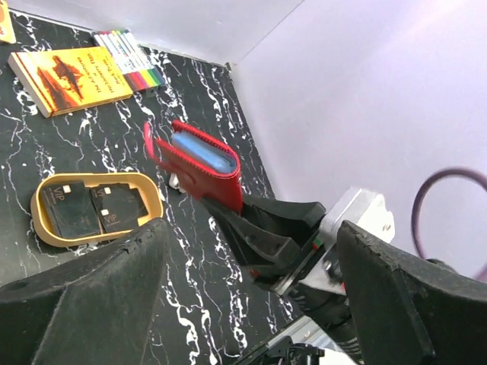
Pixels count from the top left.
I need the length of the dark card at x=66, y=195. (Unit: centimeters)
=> Roughly 8.6 cm.
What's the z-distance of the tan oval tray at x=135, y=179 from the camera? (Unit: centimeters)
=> Roughly 58.1 cm.
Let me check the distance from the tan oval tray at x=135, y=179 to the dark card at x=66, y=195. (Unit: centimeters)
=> Roughly 12.2 cm.
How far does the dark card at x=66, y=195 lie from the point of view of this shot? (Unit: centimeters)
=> Roughly 48.4 cm.
